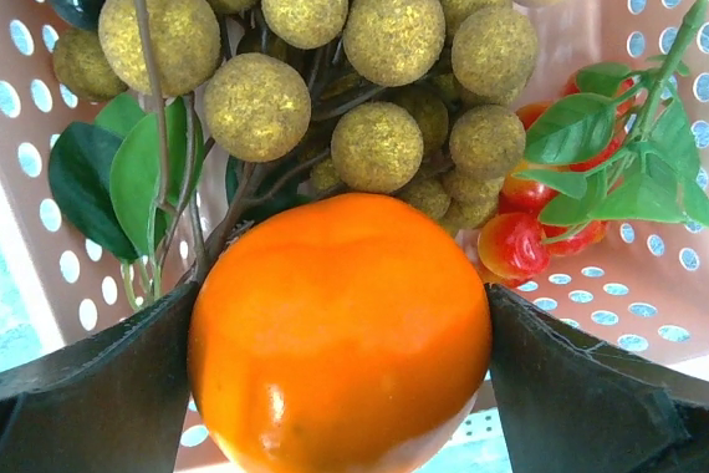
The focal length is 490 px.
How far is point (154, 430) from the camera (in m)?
0.108
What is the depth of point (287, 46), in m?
0.133
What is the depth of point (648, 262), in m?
0.184
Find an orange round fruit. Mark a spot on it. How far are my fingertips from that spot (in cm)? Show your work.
Where the fingertips would meet: pixel (342, 290), depth ~ 14.9 cm
Orange round fruit: pixel (341, 339), depth ~ 10.3 cm
Ahead = object depth - fingertip depth = 10.3 - 14.9 = -4.6 cm
Right of the fingertips ~ 0.0 cm
Down from the fingertips ~ 0.5 cm
Straight-line distance = sqrt(ahead**2 + right**2 + down**2) = sqrt((-4.6)**2 + 0.0**2 + 0.5**2) = 4.6 cm
